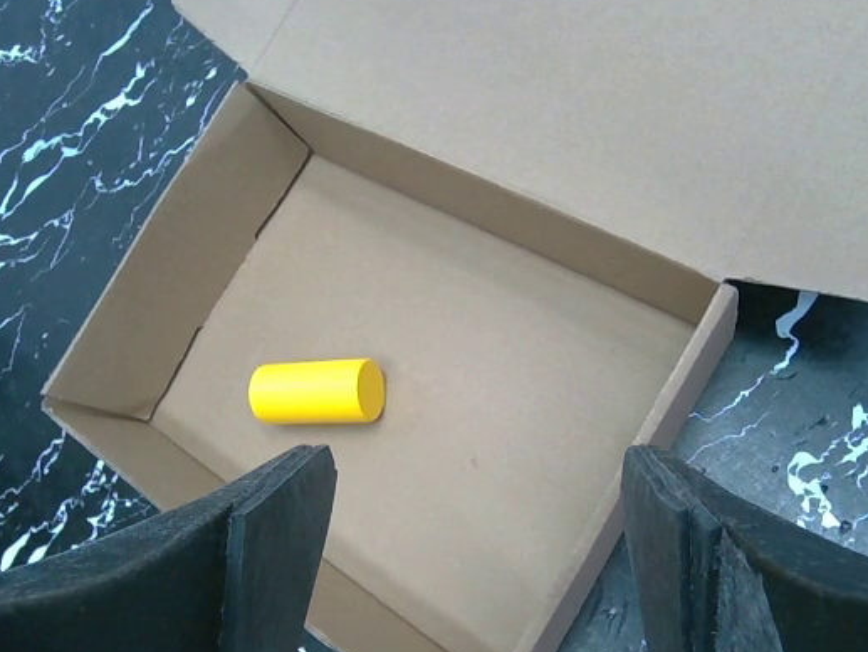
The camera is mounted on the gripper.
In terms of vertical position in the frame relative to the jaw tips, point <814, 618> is further down.
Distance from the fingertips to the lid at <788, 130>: 17.5 centimeters.
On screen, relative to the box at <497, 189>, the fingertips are lower.
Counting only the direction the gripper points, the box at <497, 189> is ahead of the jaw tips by 15.0 centimeters.
